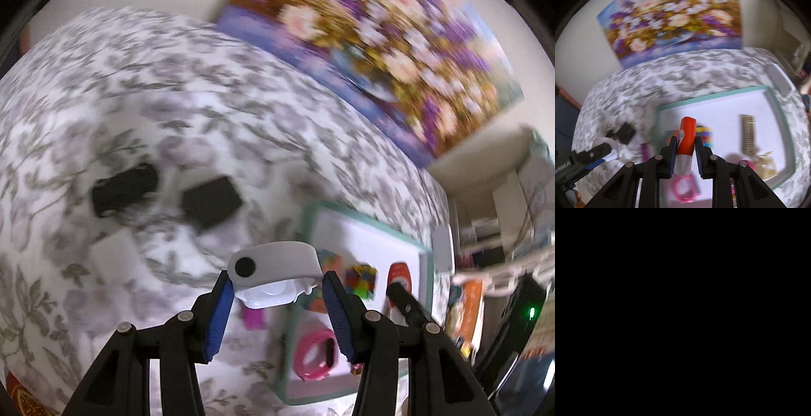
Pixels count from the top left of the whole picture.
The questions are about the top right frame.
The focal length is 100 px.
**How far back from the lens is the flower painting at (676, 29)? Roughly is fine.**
Approx. 27 centimeters

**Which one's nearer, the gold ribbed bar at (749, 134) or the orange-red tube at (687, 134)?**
The orange-red tube

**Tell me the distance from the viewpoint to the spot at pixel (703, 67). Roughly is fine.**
Approx. 28 centimeters

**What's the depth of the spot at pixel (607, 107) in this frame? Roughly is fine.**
Approx. 32 centimeters

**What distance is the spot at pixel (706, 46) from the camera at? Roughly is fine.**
Approx. 32 centimeters

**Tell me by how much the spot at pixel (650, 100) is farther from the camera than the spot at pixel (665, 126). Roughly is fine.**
Approx. 5 centimeters

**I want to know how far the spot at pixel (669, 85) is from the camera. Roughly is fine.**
Approx. 28 centimeters

